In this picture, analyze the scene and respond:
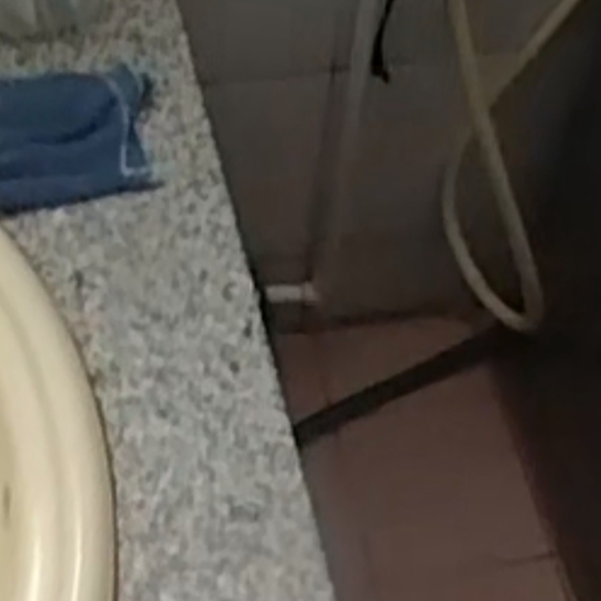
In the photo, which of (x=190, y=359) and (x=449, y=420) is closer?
(x=190, y=359)

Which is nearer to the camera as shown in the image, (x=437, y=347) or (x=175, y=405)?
(x=175, y=405)

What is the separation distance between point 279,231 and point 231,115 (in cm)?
17.2

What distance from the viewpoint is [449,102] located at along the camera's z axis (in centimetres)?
129.4

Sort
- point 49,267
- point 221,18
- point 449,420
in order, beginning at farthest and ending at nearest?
point 449,420 > point 221,18 > point 49,267

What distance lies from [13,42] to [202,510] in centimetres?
31.9

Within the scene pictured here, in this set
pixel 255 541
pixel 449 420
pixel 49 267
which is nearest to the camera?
pixel 255 541

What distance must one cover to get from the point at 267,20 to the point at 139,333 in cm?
52.0

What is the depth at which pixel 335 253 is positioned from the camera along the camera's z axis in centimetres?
143.1

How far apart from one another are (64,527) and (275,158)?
75.2cm

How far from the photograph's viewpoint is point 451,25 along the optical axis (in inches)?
46.93

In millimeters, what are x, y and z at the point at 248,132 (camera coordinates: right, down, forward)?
(-50, -161, 1281)

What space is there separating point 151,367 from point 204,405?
0.034 metres

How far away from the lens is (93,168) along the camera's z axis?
0.730m

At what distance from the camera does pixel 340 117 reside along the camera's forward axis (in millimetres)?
1275

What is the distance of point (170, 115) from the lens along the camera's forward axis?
0.777 m

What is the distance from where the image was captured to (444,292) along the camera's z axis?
1555 millimetres

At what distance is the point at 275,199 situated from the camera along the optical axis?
4.458ft

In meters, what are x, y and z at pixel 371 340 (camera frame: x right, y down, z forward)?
(0.083, 0.046, 1.585)

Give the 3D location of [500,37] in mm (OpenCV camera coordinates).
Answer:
(183, -240, 1226)

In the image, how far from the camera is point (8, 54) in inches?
31.02

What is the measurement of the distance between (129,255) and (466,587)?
799 millimetres

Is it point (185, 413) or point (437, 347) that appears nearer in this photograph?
point (185, 413)
